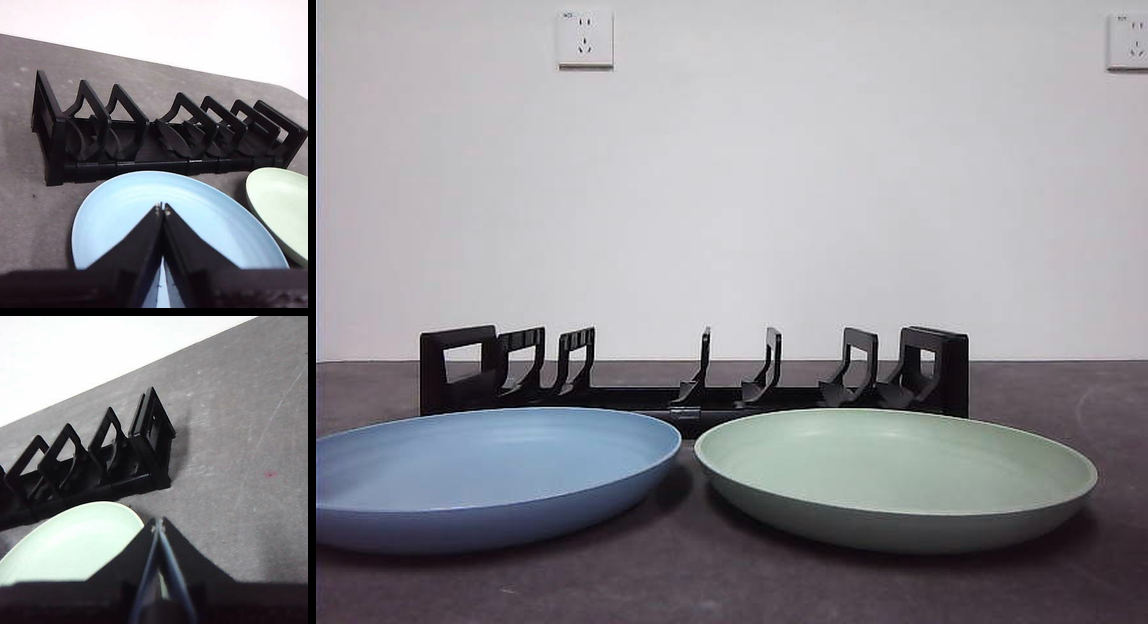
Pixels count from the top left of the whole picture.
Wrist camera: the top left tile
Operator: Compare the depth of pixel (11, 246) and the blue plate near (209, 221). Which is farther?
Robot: The blue plate near (209, 221), I'd say.
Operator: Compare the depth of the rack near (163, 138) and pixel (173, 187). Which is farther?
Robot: The rack near (163, 138), I'd say.
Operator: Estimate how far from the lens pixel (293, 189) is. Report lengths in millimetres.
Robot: Maybe 439 mm.
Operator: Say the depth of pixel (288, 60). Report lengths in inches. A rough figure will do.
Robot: 43 in, roughly.
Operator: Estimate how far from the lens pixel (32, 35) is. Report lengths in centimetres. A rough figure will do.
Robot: Roughly 68 cm from the viewpoint.
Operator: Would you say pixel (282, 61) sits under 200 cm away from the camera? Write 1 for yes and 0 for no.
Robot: 1
